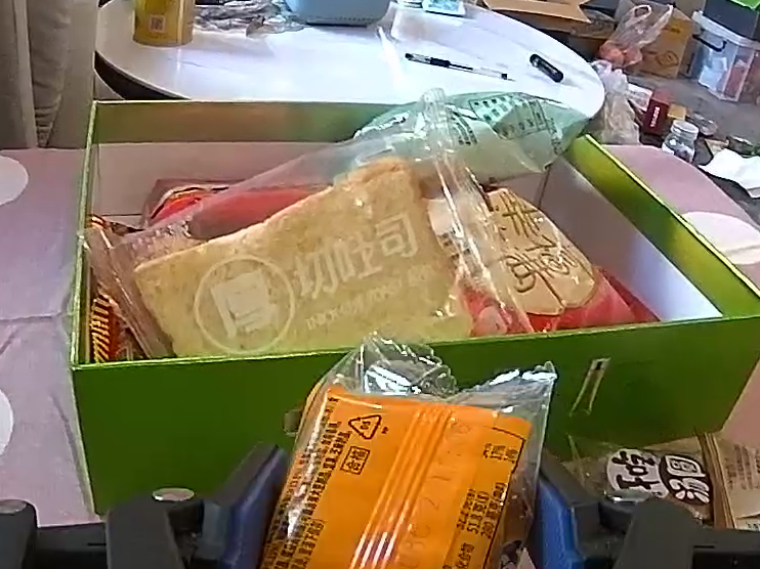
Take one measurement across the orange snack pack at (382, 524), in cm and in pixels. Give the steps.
Real size ≈ 3.8 cm
Edges: (281, 491), (502, 564)
Size in the image = √((502 − 281)² + (564 − 491)²) = 233 px
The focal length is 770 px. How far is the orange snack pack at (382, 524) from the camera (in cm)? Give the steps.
Distance = focal length × real size ÷ size in the image = 770 × 3.8 ÷ 233 = 12.6 cm
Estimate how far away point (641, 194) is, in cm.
38.8
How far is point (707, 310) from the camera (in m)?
0.34
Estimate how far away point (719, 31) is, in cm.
264.2
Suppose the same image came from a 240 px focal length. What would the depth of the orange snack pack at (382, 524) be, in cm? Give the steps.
Distance = focal length × real size ÷ size in the image = 240 × 3.8 ÷ 233 = 3.9 cm
